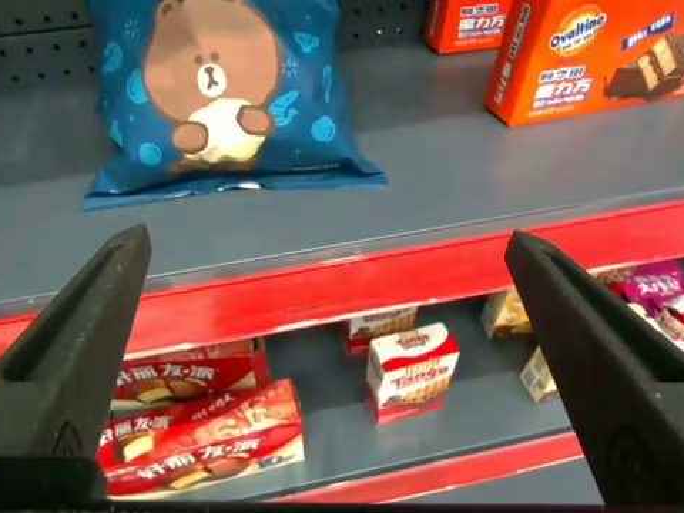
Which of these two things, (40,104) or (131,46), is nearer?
(131,46)

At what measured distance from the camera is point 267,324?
29.6 cm

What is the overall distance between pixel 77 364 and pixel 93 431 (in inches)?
0.62

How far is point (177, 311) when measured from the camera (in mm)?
277

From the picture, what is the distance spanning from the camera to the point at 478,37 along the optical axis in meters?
0.521

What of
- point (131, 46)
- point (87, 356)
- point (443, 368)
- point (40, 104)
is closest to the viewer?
point (87, 356)

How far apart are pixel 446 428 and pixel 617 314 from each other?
548 millimetres

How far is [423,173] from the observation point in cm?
34.9

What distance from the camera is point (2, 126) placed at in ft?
1.285

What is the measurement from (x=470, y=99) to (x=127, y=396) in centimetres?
50.7

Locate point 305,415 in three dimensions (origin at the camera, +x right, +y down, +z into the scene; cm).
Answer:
(-4.7, 20.1, 58.9)

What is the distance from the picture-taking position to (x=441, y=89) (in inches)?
17.70

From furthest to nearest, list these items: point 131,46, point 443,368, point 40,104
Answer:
point 443,368, point 40,104, point 131,46

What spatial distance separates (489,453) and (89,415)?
587 millimetres

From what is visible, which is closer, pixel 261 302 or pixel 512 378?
pixel 261 302

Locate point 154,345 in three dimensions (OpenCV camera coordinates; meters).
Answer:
(-0.116, 0.056, 0.281)

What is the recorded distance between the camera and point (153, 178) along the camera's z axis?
0.316m

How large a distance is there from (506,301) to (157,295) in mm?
488

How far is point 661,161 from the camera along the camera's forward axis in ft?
1.198

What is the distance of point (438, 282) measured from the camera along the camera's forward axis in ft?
1.035

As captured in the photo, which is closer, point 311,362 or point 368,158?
point 368,158

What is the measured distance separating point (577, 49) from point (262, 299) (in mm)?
302

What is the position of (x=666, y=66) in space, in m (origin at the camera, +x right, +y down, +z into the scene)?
(0.265, -0.156, 0.409)
